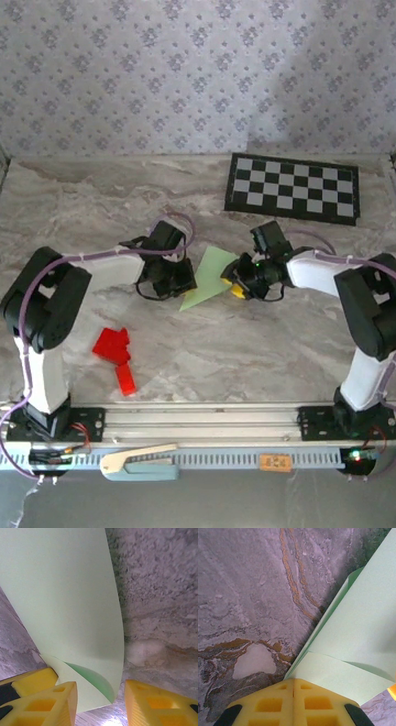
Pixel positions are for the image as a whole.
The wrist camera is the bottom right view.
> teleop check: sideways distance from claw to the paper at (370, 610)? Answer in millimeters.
right by 49 millimeters
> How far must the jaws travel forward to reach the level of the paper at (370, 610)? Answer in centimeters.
~2.8 centimeters
